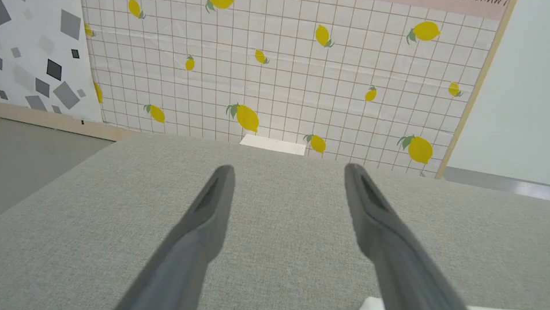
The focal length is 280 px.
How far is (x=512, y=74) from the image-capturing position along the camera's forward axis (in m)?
0.936

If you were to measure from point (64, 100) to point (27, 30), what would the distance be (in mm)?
265

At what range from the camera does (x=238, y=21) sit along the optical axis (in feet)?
2.817

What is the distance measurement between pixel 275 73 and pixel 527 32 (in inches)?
32.56

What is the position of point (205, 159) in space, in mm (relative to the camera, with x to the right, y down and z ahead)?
(-108, 7, 440)

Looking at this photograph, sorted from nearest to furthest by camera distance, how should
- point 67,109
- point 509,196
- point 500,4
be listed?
point 509,196, point 500,4, point 67,109

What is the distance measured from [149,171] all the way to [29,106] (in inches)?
45.78

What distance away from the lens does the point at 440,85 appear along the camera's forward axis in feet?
2.755

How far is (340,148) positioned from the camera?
39.09 inches

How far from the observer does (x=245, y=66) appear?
919mm

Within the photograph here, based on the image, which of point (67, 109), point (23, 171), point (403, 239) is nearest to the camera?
point (403, 239)

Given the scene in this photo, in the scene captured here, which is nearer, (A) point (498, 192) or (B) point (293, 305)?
(B) point (293, 305)

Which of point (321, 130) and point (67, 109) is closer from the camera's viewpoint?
point (321, 130)

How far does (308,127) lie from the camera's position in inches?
38.49

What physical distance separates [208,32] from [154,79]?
26.9cm

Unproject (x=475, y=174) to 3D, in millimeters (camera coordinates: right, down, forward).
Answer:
(812, 76, 1122)

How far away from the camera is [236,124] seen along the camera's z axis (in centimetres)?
102.5

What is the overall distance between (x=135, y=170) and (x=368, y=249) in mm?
377

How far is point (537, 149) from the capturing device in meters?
1.033

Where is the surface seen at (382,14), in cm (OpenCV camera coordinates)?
(30.2, -39.7, 78.5)

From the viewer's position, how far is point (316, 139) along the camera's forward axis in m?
0.995

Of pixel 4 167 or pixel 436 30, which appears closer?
pixel 436 30

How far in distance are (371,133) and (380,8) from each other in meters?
0.378
